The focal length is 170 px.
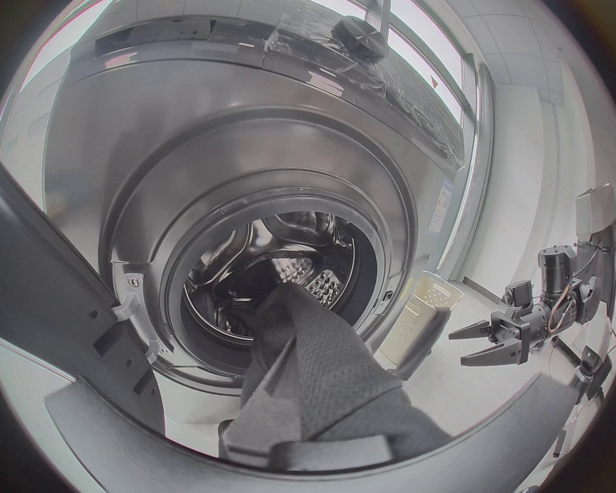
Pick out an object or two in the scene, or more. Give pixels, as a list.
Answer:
- cloth [320,386]

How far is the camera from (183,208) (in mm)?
117

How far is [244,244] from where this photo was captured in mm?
434

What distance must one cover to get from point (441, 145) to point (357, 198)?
0.583 feet

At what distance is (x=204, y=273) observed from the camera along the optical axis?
43.2 centimetres

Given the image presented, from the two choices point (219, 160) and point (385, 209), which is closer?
point (219, 160)

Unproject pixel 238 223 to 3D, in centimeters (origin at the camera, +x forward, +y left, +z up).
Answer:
(13.8, 6.0, 1.9)

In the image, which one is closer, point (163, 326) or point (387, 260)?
point (163, 326)

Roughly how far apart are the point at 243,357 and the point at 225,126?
0.336 meters

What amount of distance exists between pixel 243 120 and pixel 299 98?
49 mm

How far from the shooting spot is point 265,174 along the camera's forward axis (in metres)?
0.135

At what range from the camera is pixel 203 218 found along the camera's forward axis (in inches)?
4.95

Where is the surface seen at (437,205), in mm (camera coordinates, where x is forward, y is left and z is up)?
(247, -233, 73)

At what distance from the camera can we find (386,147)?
158 mm

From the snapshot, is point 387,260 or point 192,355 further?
point 387,260

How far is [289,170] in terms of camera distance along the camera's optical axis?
0.466 feet

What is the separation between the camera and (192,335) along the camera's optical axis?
0.176 meters

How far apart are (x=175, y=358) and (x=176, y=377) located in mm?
56
